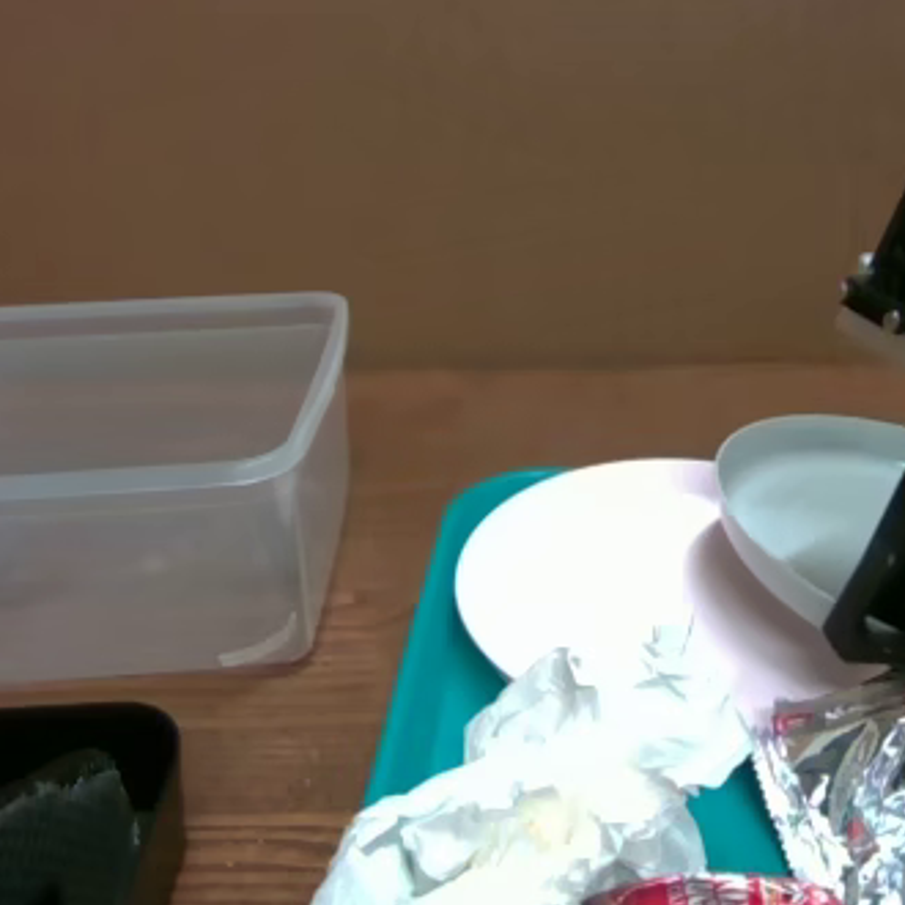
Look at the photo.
The axial distance from the jaws to the white napkin at (547, 824) is 10 cm.
